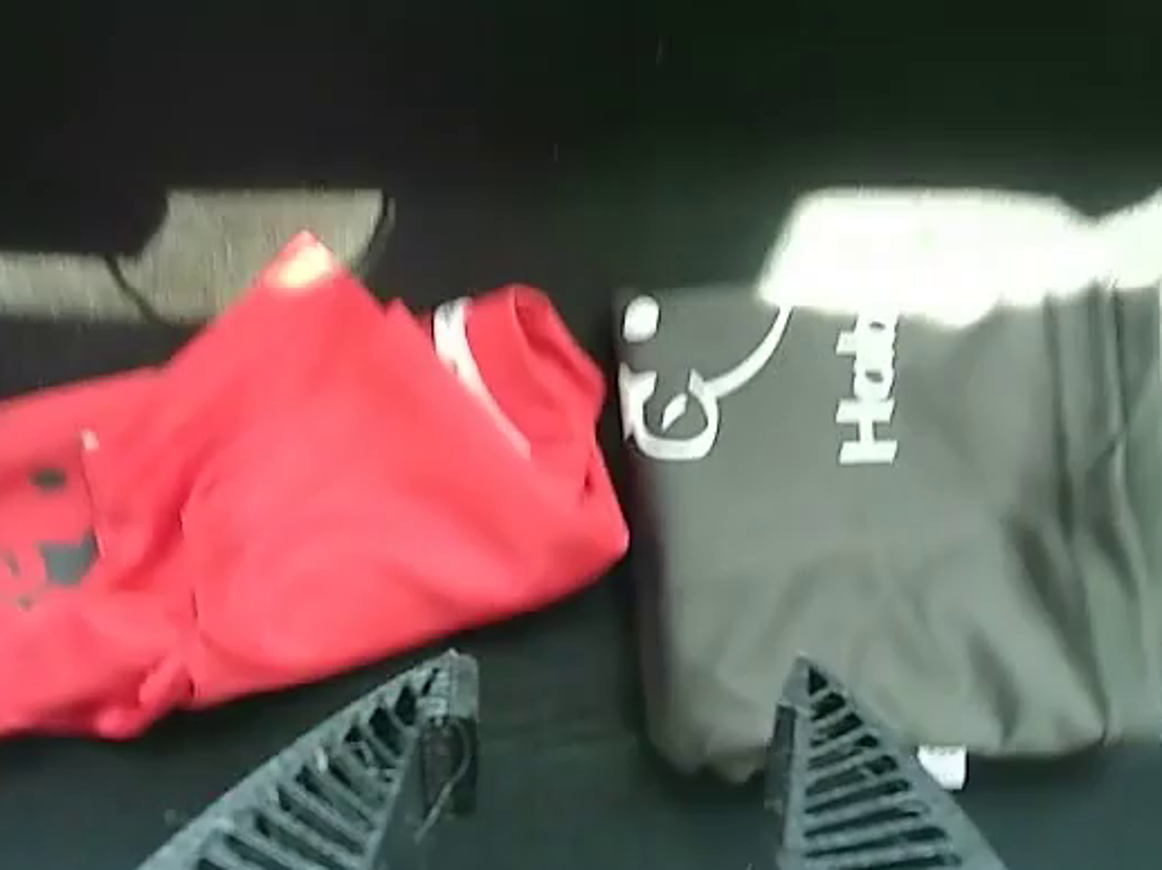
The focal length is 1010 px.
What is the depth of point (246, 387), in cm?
32.0
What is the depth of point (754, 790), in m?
0.325
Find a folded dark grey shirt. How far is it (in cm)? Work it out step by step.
Pixel: (895, 518)
Opposite edges: (895, 305), (929, 745)
Size in pixels = sqrt((929 - 895)**2 + (745 - 305)**2) = 441 px
Actual size ~ 15.2 cm
Depth = focal length * actual size / size in pixels = 1010 * 15.2 / 441 = 34.8 cm
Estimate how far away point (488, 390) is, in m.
0.327
